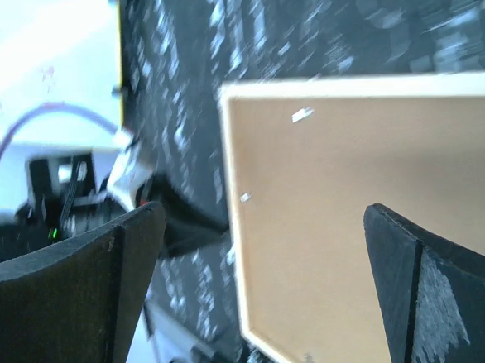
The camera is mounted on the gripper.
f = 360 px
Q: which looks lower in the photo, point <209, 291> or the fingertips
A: point <209, 291>
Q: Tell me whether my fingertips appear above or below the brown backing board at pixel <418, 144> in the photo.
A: below
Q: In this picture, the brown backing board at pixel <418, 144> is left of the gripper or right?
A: right
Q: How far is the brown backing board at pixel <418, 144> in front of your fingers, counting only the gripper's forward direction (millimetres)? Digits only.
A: 104
